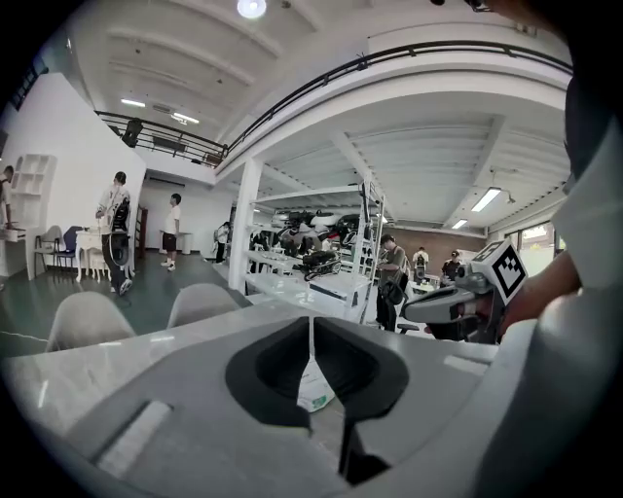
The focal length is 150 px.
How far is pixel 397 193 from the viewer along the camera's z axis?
11.252 feet

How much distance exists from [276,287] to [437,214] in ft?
18.284

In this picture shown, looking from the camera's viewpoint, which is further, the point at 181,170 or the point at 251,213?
the point at 181,170

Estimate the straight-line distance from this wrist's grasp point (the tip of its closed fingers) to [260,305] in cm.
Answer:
66.5

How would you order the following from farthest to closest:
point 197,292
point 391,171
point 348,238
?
point 391,171
point 348,238
point 197,292

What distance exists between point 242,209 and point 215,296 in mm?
2058

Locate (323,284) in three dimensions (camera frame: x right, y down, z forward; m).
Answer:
(0.117, 0.356, 1.308)

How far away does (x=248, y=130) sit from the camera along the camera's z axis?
309.7 cm

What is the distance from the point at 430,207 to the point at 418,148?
2925mm

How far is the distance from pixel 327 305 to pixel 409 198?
3.799 meters

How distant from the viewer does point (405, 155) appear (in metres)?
1.939

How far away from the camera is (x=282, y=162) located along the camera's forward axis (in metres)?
2.955

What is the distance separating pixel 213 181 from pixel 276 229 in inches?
150.51

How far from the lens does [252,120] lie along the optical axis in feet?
13.779

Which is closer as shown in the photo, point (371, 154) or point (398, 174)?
point (371, 154)

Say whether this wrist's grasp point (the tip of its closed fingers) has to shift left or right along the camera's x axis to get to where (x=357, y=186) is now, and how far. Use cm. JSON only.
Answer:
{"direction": "right", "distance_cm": 39.7}

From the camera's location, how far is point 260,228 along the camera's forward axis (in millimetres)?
2044

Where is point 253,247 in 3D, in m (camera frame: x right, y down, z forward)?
(-1.509, 0.052, 3.726)

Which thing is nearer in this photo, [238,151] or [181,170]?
[238,151]

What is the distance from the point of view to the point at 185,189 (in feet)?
12.961

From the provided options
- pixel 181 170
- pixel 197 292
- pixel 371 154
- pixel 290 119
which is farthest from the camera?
pixel 181 170

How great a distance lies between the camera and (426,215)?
450.6 centimetres

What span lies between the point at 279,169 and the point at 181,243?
173.29 inches

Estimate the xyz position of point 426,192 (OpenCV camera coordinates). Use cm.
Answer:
(282.2, -130.5, 291.2)

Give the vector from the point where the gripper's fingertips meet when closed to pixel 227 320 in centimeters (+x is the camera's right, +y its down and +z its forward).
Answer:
(-33.8, 24.4, 38.8)

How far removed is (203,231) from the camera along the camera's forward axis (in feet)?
15.710

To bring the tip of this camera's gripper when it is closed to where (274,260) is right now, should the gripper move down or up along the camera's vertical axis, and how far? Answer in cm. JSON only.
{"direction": "down", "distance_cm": 14.9}
